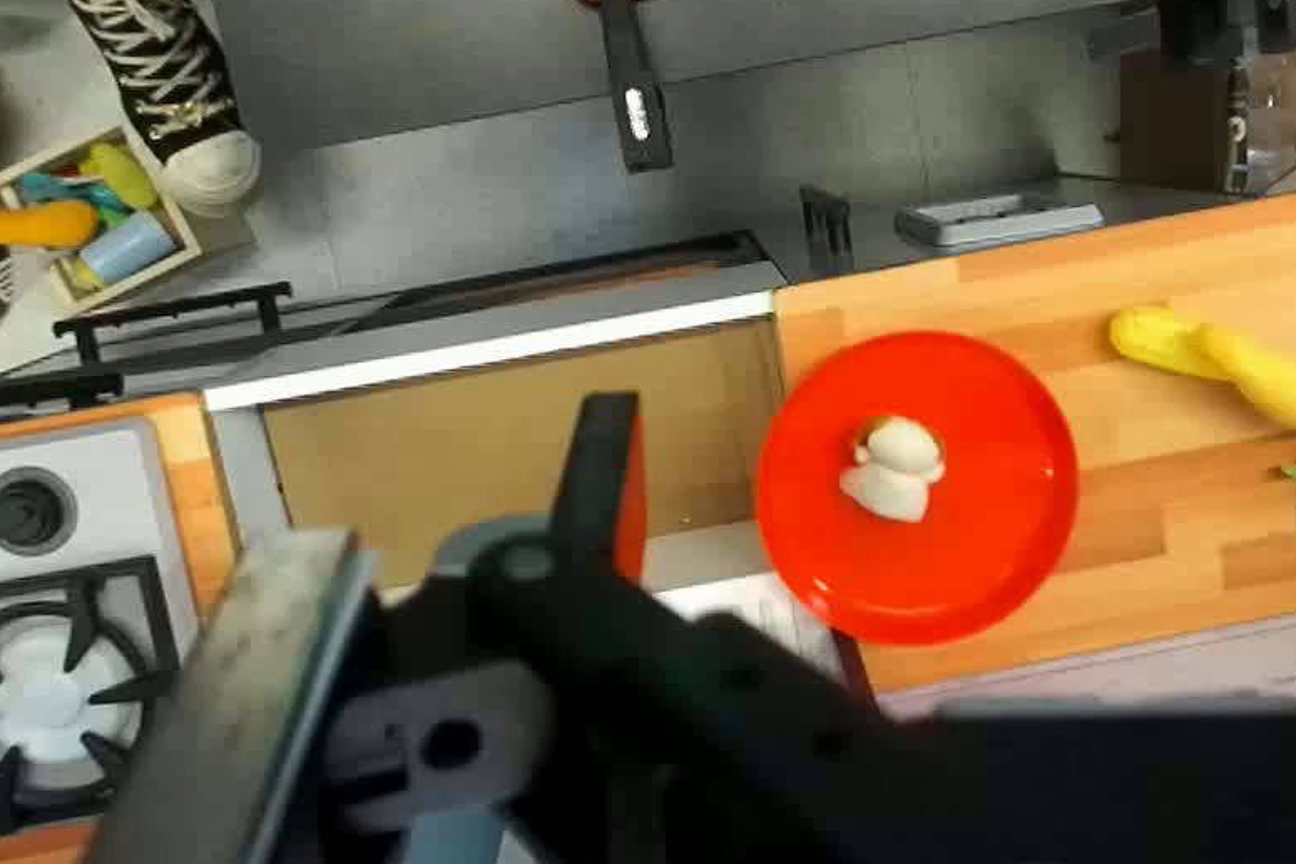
For my lab report, what is the width of the orange plate? Roughly is fine.
19 centimetres
